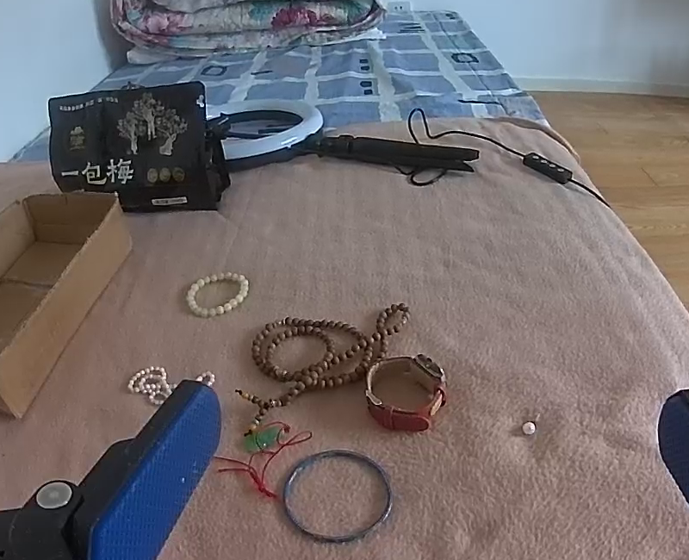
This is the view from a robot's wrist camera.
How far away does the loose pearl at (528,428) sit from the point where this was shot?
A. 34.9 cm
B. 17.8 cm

A

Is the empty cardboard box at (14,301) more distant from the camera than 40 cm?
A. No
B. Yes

B

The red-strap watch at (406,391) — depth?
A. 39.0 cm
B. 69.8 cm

A

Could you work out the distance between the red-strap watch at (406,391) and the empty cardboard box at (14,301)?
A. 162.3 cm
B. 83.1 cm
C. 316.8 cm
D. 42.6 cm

D

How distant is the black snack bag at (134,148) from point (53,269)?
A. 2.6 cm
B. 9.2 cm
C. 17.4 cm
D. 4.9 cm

C

